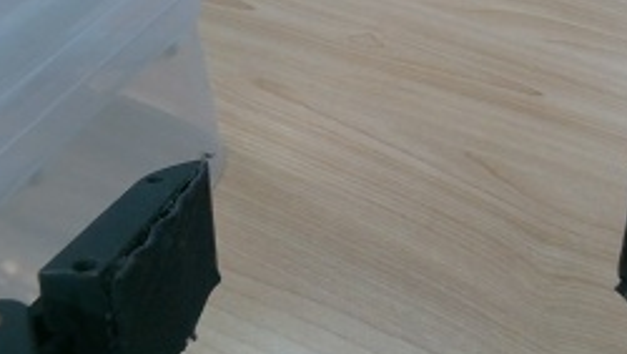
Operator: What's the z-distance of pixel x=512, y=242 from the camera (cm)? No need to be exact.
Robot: From the viewpoint of this photo, pixel x=512, y=242 is 23 cm away.
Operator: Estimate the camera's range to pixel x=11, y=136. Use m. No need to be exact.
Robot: The range from the camera to pixel x=11, y=136 is 0.14 m.
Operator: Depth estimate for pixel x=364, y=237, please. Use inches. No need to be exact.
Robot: In camera coordinates, pixel x=364, y=237 has a depth of 9 in.
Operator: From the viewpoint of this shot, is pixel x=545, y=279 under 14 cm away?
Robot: nope
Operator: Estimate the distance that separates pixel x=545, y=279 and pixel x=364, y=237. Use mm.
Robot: The Euclidean distance from pixel x=545, y=279 to pixel x=364, y=237 measures 77 mm.
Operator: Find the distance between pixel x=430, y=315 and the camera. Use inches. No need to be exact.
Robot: Looking through the camera, pixel x=430, y=315 is about 8 in away.
